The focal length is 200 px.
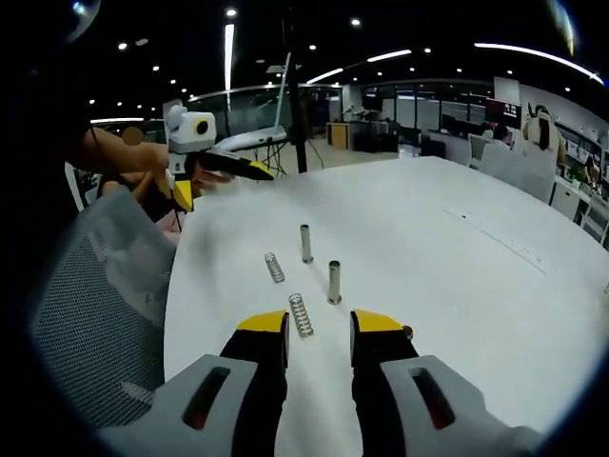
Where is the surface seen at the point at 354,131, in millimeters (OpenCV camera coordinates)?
(1085, -2417, 4773)

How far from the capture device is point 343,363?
0.510 feet

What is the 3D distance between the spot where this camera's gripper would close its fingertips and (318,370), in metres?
0.08

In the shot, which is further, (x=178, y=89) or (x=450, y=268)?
(x=178, y=89)

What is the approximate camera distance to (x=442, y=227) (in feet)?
1.14

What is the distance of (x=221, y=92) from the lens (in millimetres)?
4449

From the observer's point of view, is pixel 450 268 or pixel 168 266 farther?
pixel 168 266

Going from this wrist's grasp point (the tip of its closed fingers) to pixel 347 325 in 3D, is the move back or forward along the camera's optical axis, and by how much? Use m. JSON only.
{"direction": "forward", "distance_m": 0.069}

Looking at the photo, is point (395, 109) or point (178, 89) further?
point (395, 109)

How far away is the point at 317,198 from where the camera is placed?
0.49 metres

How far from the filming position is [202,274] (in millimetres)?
273

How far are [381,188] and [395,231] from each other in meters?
0.23

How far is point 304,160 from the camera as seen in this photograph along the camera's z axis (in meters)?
0.77

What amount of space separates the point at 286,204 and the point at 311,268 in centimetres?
23.5

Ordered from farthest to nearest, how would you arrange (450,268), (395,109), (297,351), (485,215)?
(395,109)
(485,215)
(450,268)
(297,351)

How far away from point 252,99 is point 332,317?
612.4cm

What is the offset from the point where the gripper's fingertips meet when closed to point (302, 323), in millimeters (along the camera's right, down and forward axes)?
(-15, 44, 73)

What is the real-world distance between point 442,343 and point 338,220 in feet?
0.95

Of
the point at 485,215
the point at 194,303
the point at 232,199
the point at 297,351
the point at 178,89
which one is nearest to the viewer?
the point at 297,351

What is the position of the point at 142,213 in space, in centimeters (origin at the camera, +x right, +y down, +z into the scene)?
(-31.8, -2.1, 27.6)

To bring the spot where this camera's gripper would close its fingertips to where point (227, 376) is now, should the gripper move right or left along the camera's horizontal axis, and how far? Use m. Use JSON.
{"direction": "left", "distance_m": 0.033}

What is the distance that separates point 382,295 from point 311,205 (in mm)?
288

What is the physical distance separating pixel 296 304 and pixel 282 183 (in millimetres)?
468

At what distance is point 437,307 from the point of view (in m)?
0.19

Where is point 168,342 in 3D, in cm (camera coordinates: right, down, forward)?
(-17.2, 14.0, 16.3)

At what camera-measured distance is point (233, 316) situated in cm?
20.8

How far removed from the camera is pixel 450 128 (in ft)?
11.86
